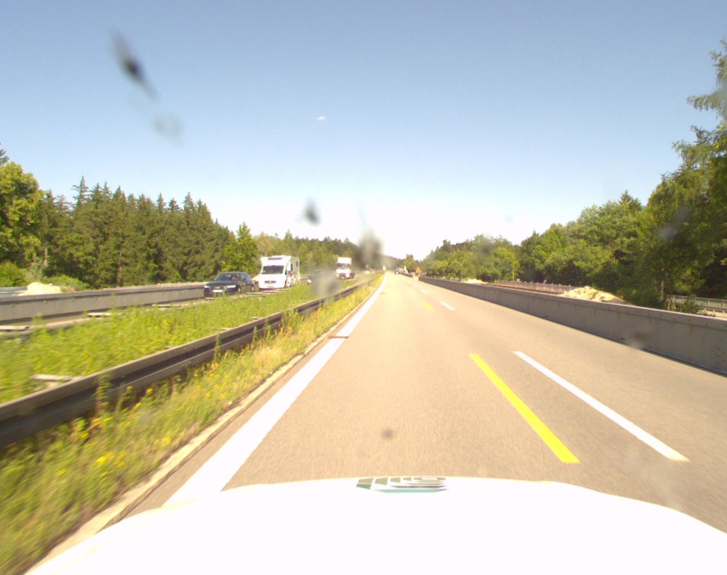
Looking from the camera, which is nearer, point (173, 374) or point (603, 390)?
point (173, 374)

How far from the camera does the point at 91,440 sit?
433cm

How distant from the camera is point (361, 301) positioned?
88.1 ft

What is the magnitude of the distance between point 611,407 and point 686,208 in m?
20.3

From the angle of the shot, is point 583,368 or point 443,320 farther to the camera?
point 443,320

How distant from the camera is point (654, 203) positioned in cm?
2353

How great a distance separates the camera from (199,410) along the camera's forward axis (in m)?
5.71

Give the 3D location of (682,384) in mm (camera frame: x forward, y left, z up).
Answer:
(7014, -4203, -1250)

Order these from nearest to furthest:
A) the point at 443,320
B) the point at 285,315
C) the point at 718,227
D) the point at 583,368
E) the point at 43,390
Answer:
the point at 43,390 < the point at 583,368 < the point at 285,315 < the point at 443,320 < the point at 718,227

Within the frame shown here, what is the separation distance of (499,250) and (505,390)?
6233 centimetres

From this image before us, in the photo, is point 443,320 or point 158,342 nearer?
point 158,342

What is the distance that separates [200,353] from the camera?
7.02 metres

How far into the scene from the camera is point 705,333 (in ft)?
27.1

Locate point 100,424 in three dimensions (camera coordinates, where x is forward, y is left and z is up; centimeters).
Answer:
(435, 200, -103)

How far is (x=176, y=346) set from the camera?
619cm

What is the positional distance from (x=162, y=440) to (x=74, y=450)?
74 cm

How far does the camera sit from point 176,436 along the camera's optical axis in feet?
15.5

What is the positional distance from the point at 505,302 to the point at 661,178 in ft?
29.8

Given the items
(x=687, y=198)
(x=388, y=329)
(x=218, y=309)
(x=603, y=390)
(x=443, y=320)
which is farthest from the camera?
(x=687, y=198)

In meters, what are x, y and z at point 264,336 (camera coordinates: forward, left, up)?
(10.36, 1.82, -0.90)

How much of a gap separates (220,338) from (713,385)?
6450 mm

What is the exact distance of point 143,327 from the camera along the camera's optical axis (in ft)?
22.2

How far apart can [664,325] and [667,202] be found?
52.8 ft
